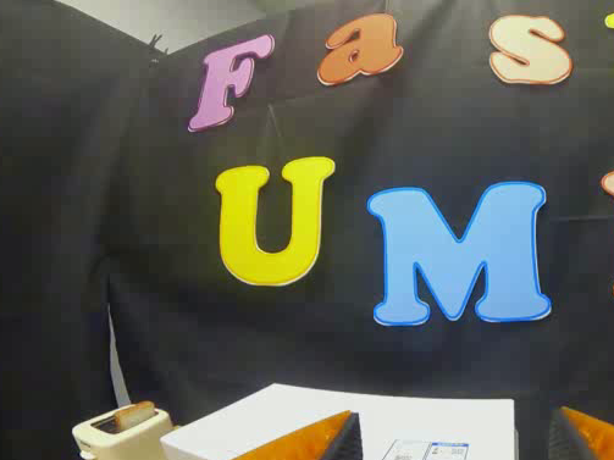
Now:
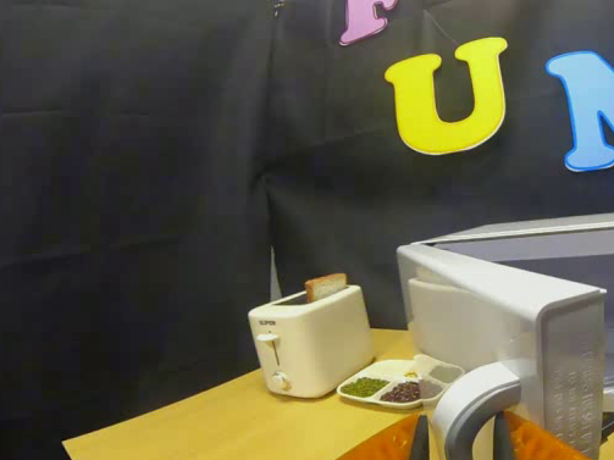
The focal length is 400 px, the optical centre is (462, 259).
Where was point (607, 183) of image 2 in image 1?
[417, 340]
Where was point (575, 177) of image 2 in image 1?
[385, 330]
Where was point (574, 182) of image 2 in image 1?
[384, 334]
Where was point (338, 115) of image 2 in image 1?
[173, 213]
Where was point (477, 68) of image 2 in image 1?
[300, 193]
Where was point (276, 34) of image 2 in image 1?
[140, 100]
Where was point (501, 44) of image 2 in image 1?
[328, 167]
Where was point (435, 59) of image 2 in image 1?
[263, 173]
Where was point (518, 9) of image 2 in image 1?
[359, 119]
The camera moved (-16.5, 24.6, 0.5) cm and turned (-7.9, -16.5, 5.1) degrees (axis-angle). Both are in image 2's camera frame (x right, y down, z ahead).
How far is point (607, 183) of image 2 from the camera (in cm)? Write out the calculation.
Same point in image 1: (417, 340)
Lens distortion: too large to triangulate
Depth ~ 77.2 cm
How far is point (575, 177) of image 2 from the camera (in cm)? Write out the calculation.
Same point in image 1: (385, 330)
Lens distortion: too large to triangulate
Depth ~ 79.7 cm
